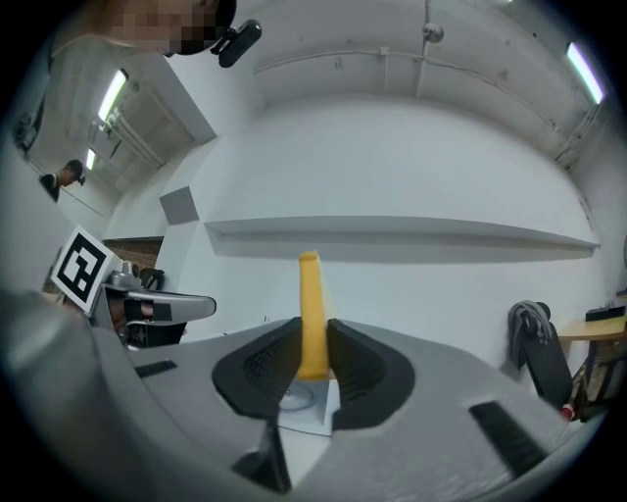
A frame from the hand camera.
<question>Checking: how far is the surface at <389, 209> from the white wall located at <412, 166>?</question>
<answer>33.4 cm</answer>
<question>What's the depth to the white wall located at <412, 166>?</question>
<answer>62.2 cm</answer>
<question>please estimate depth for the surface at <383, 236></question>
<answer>68.2 cm</answer>
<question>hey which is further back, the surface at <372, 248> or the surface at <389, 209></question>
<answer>the surface at <372, 248></answer>
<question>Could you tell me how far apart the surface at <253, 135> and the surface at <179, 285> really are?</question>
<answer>126.0 cm</answer>
